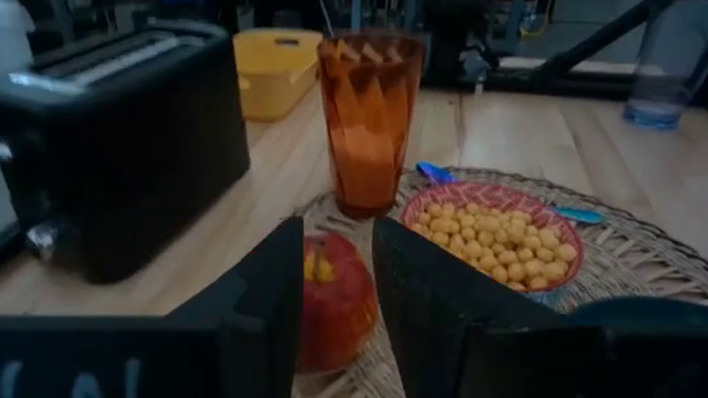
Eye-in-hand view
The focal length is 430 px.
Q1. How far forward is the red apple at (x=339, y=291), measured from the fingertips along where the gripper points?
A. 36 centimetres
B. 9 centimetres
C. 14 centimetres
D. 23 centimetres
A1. B. 9 centimetres

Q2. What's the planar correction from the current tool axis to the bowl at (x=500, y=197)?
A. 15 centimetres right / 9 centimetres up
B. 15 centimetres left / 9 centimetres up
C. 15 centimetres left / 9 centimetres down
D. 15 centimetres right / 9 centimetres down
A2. D. 15 centimetres right / 9 centimetres down

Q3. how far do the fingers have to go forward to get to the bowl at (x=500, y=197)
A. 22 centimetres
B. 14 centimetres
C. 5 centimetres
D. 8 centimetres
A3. A. 22 centimetres

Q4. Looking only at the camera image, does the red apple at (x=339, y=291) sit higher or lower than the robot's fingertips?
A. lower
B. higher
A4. A. lower

